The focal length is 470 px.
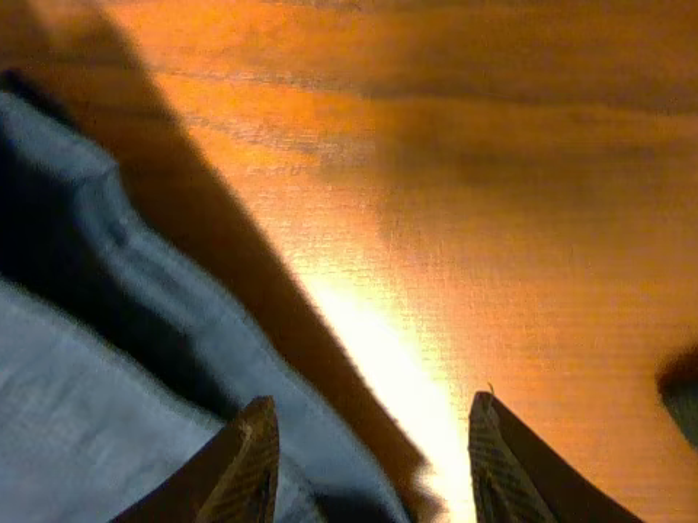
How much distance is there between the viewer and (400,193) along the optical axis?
0.154m

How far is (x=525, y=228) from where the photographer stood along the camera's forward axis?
152mm

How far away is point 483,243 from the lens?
155mm

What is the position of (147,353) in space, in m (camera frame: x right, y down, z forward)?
(-0.069, 0.032, 0.165)

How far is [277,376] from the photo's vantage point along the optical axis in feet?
0.512

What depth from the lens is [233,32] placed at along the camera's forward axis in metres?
0.149

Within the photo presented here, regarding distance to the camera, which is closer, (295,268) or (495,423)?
(495,423)

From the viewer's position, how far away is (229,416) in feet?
0.539

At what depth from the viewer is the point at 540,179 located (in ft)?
0.489

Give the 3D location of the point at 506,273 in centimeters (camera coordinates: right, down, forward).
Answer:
(5.3, 0.4, 15.6)

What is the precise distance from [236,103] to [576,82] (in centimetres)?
10.8

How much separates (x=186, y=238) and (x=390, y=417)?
0.095 meters

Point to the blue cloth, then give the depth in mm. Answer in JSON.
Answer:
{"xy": [28, 392], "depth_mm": 164}

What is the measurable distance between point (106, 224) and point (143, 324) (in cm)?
3.5

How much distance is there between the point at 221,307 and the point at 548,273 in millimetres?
108

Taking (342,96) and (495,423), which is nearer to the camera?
(495,423)

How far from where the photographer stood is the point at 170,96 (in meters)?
0.155
